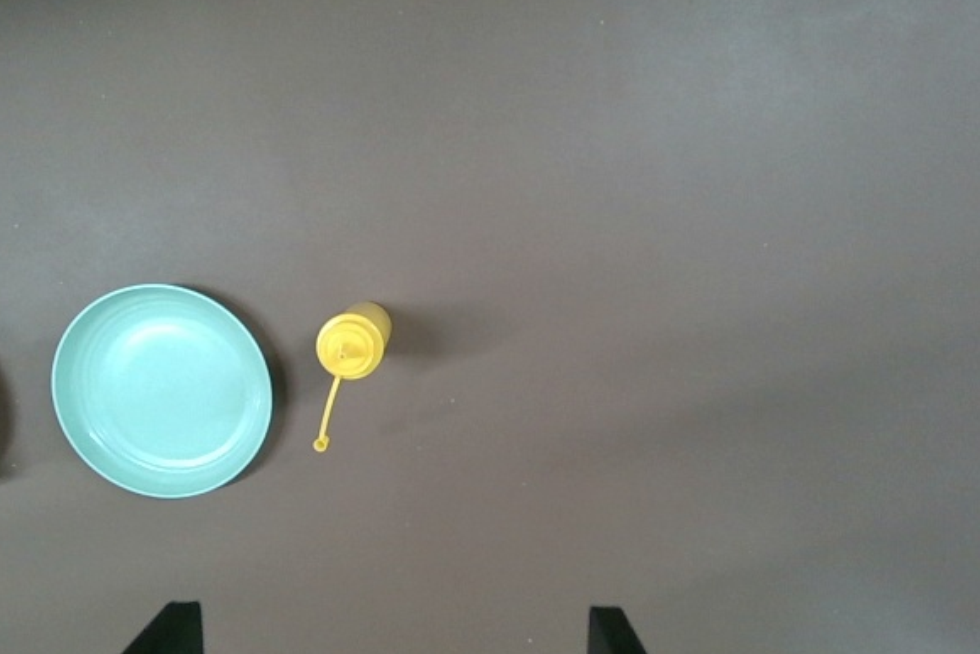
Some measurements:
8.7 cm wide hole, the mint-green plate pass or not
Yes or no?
no
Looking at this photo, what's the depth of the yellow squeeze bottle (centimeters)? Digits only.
45.8
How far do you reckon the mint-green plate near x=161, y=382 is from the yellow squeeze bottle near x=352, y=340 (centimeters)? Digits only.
25.2
